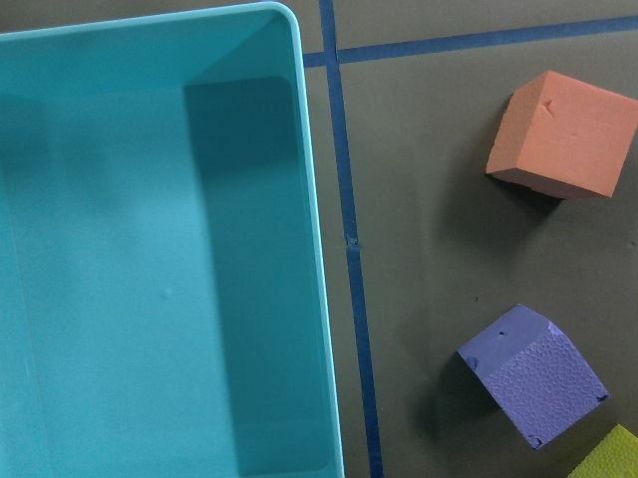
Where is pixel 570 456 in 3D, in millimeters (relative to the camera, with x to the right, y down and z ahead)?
(197, 169, 363)

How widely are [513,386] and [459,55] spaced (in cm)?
23.3

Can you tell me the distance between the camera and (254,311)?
0.35 m

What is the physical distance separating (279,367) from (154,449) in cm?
12.0

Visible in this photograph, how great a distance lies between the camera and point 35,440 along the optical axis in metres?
0.36

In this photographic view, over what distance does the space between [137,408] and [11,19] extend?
1.006ft

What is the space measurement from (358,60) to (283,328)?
0.21 meters

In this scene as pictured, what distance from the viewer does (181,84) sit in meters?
0.33

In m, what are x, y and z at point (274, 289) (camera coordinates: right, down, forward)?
(-0.034, 0.036, 0.352)

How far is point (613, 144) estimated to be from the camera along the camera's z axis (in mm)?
282

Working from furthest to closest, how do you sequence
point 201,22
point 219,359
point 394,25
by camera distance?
point 219,359 → point 394,25 → point 201,22

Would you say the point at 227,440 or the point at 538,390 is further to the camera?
the point at 227,440

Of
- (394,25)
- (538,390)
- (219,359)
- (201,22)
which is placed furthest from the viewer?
(219,359)

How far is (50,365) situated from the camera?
360 mm

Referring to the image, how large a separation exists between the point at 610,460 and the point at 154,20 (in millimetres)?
420

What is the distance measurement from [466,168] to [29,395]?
0.38 meters

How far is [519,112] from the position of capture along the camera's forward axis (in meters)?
0.31

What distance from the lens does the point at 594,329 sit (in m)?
0.35

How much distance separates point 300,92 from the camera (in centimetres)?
23.6

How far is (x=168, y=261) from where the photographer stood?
1.152ft

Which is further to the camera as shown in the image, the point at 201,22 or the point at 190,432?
the point at 190,432

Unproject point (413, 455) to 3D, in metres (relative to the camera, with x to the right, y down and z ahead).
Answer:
(0.074, 0.168, 0.364)
